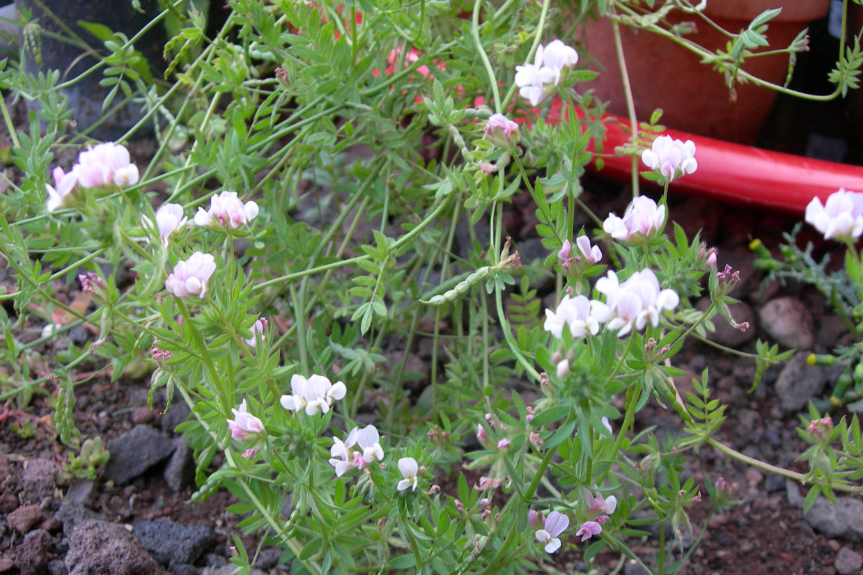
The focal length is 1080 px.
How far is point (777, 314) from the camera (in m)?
0.713
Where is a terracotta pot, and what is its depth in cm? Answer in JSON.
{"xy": [732, 14], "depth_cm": 71.6}
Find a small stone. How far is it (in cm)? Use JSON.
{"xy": [109, 570], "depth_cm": 51.4}
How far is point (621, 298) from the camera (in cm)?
38.4
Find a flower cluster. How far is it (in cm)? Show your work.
Pixel: (614, 308)
Edges: (543, 326), (674, 290)
Size in the image = √((674 − 543)² + (326 − 290)²) = 136 px
Physical size ≈ 4.9 cm
Distance from the camera = focal length × physical size / size in the image = 1080 × 4.9 / 136 = 38.9 cm
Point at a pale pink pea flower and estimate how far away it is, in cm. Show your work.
Pixel: (227, 211)
Edges: (193, 216), (259, 207)
Size in the image = √((259 − 193)² + (216 − 207)²) = 67 px
Physical size ≈ 2.7 cm
Distance from the camera = focal length × physical size / size in the image = 1080 × 2.7 / 67 = 43.5 cm
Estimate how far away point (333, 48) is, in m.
0.518
